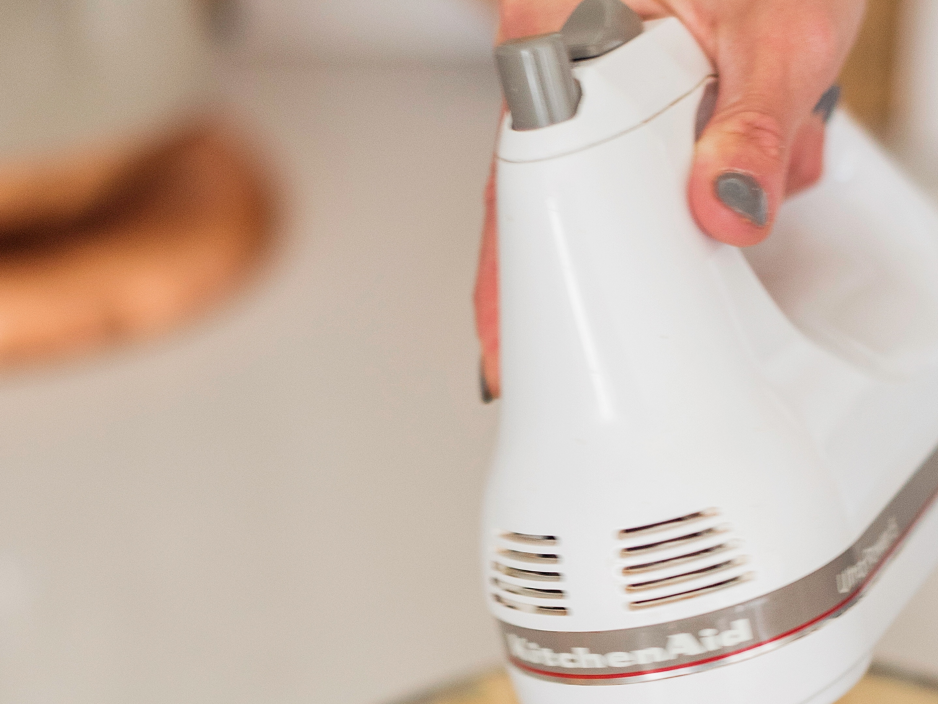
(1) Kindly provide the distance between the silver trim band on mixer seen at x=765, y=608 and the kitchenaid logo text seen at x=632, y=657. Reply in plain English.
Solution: I get 34 mm.
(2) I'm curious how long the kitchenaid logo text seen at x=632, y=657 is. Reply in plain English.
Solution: Around 57 mm long.
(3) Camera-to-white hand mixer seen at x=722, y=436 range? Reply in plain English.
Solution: About 562 mm.
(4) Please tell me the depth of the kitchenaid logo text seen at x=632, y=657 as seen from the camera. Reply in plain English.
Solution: It's 566 mm away.
